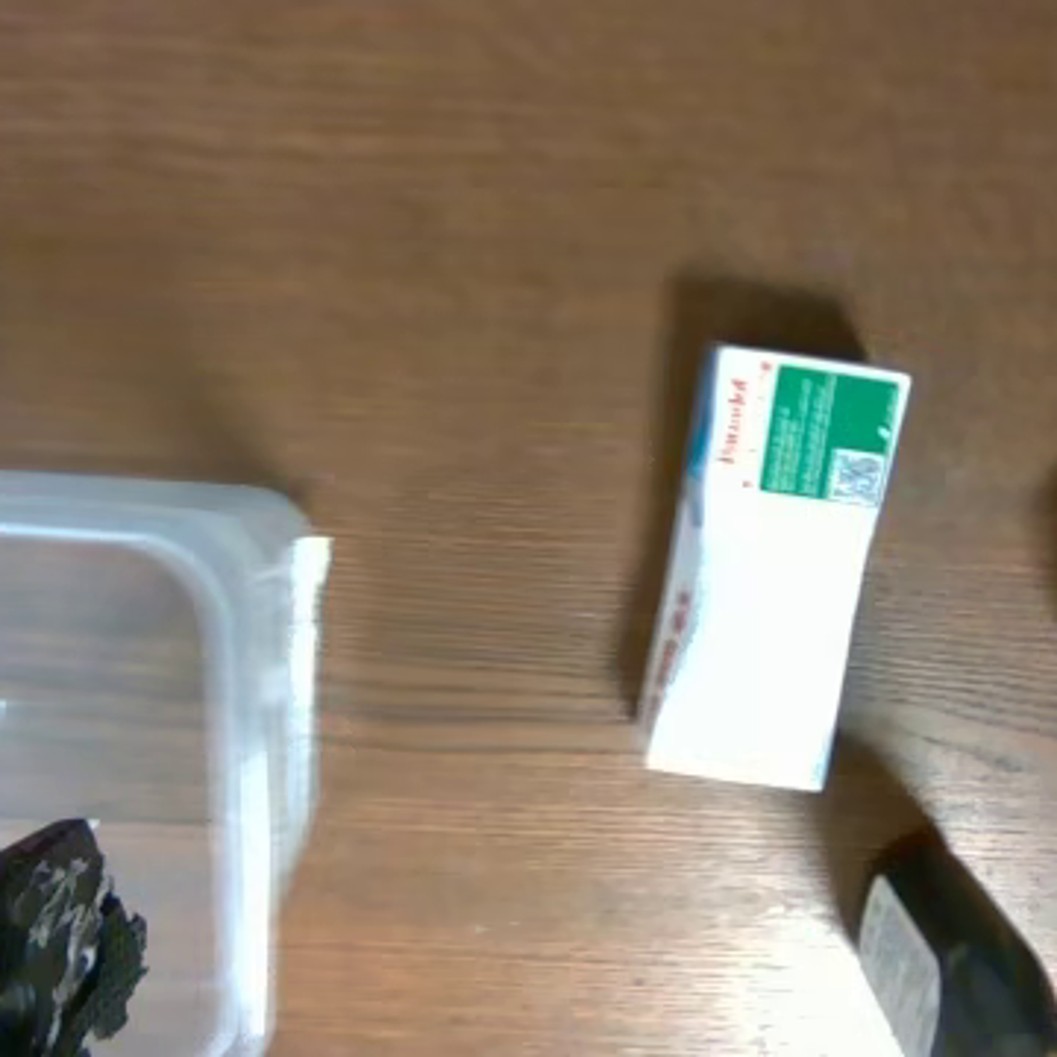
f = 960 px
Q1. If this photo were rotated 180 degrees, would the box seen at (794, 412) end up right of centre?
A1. no

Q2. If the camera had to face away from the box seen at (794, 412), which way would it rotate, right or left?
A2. left

